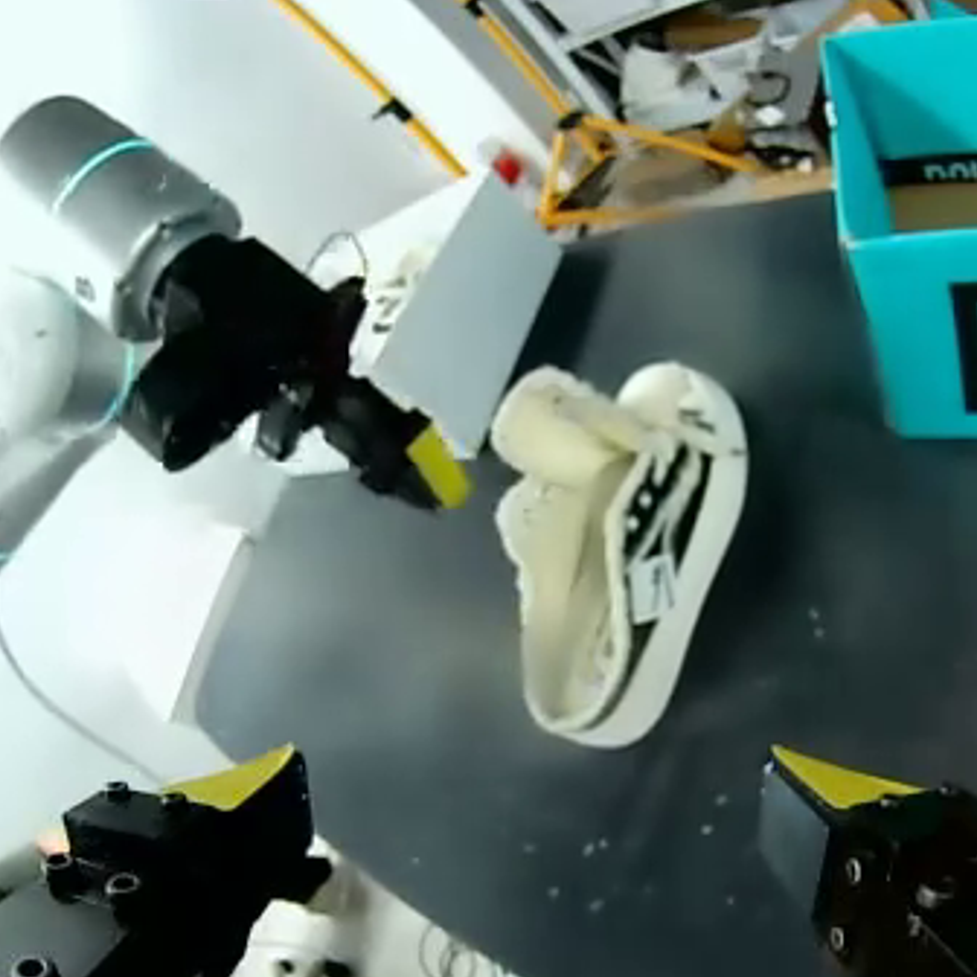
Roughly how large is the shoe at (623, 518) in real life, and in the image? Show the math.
Real size ≈ 19.7 cm
Endpoints: (617, 398), (634, 738)
Apparent size = √((634 − 617)² + (738 − 398)²) = 340 px
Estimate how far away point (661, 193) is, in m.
1.87
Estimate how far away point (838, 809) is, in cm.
8.0
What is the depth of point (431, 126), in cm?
200.8
